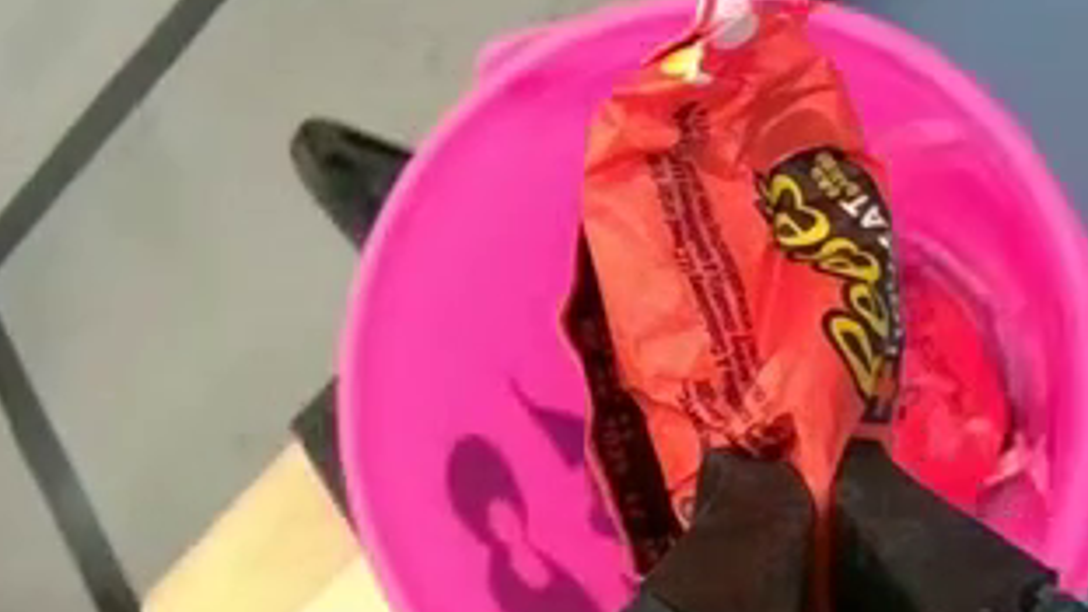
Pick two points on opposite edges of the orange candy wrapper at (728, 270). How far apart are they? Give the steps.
Physical span ≈ 3.5 cm
Endpoints: (568, 303), (890, 238)
Apparent span = sqrt((890 - 568)^2 + (303 - 238)^2) = 328 px
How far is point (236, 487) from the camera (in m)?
1.47
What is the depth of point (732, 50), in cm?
11.9
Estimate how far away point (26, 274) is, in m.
1.69
